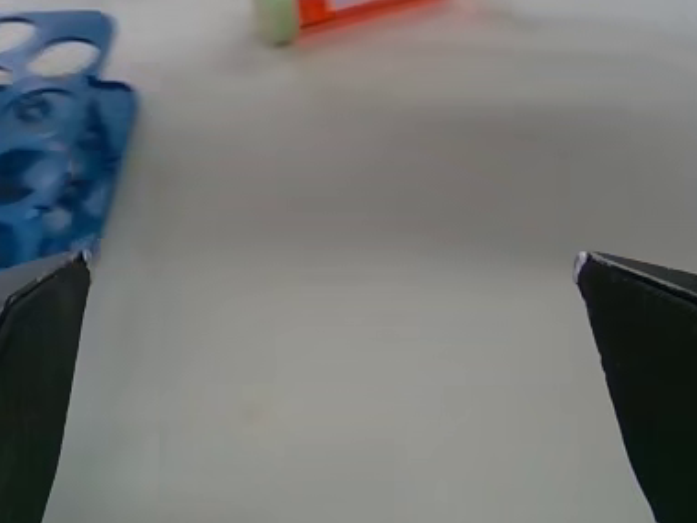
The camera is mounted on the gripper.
Q1. If I'm looking through this camera, how far away is the point at <193, 186>?
A1. 29.8cm

Q2. Find the depth of the point at <24, 85>.
A2. 26.6cm

Q3. camera to the point at <674, 404> longer than camera to the point at <518, 13>? Reply YES or NO.
A3. NO

Q4. Say which is more distant from the camera: the point at <17, 118> or the point at <663, 274>.
A4. The point at <17, 118>

